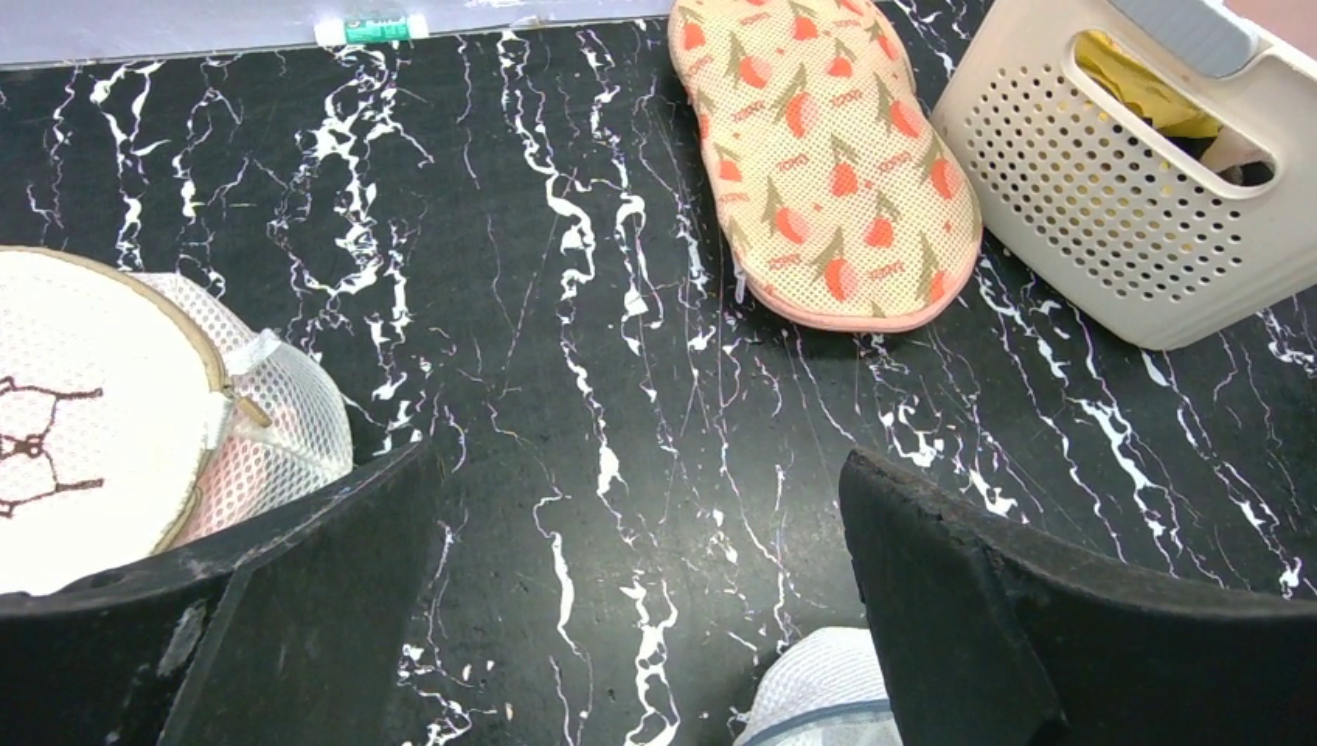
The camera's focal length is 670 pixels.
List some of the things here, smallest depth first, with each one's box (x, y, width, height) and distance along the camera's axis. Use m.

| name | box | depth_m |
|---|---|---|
| white mesh laundry bag | [736, 628, 165, 118] | 0.262 |
| white mesh laundry bag | [0, 246, 351, 348] | 0.274 |
| beige plastic laundry basket | [933, 0, 384, 350] | 0.379 |
| yellow cloth | [1076, 31, 145, 107] | 0.392 |
| carrot print mesh bag | [669, 0, 313, 331] | 0.423 |

